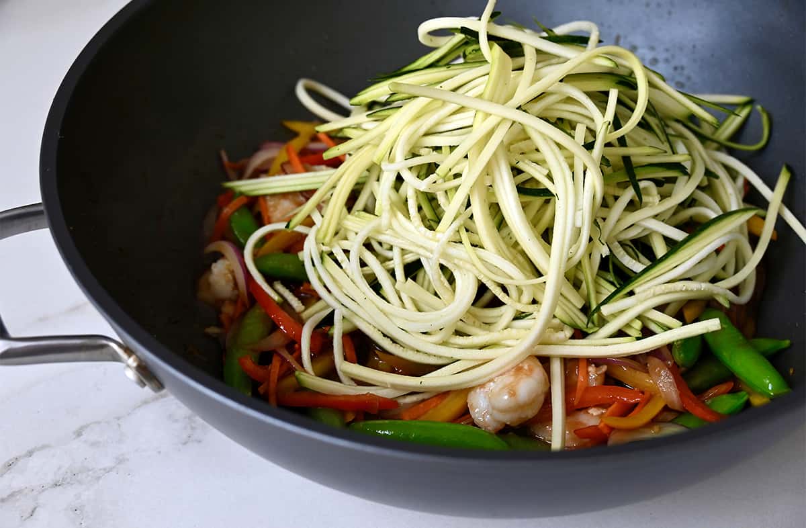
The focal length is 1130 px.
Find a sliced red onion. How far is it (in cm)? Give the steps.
Pixel: (644, 432)
Edges: (608, 440), (685, 427)
Size in the image = sqrt((685 - 608)^2 + (440 - 427)^2) = 78 px
True size: about 3.3 cm
Distance = focal length * true size / size in the image = 1130 * 3.3 / 78 = 47.8 cm
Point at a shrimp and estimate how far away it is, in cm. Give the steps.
Pixel: (509, 396)
Edges: (473, 420), (545, 373)
Size in the image = sqrt((545 - 473)^2 + (420 - 373)^2) = 86 px
True size: about 3.6 cm
Distance = focal length * true size / size in the image = 1130 * 3.6 / 86 = 47.3 cm
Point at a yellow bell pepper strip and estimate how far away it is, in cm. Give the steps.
Pixel: (637, 416)
Edges: (606, 424), (665, 404)
Size in the image = sqrt((665 - 606)^2 + (424 - 404)^2) = 62 px
True size: about 2.7 cm
Distance = focal length * true size / size in the image = 1130 * 2.7 / 62 = 49.2 cm
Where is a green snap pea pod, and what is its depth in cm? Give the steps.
Pixel: (432, 432)
Edges: (350, 424), (506, 443)
Size in the image = sqrt((506 - 350)^2 + (443 - 424)^2) = 157 px
True size: about 6.6 cm
Distance = focal length * true size / size in the image = 1130 * 6.6 / 157 = 47.5 cm
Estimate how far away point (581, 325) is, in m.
0.496
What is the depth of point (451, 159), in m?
0.495
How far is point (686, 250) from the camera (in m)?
0.508
